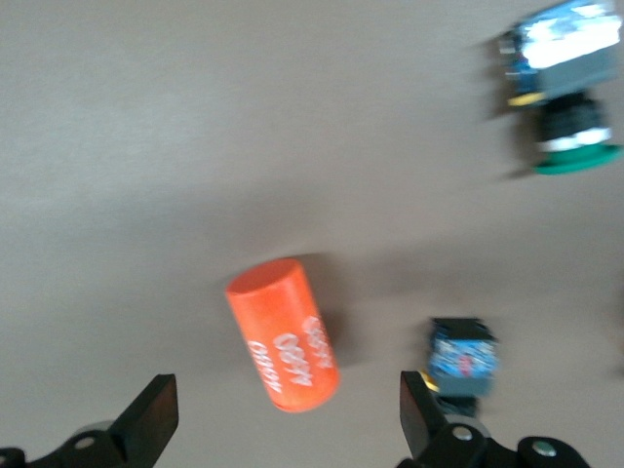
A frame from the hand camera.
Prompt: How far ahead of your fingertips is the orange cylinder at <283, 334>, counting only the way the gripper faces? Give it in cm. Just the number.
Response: 4.7

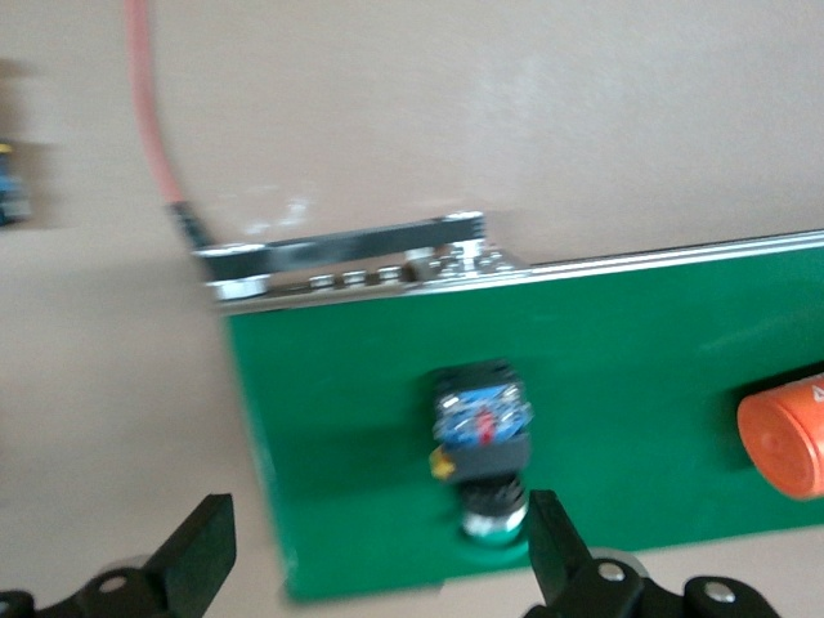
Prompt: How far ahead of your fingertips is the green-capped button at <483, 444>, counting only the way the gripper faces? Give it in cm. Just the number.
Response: 5.2

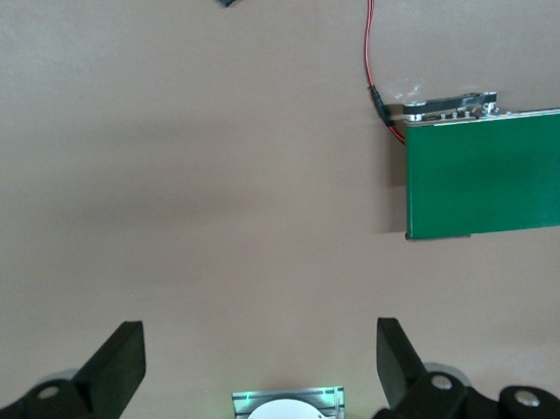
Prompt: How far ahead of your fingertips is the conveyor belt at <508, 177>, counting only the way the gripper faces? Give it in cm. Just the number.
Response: 32.7

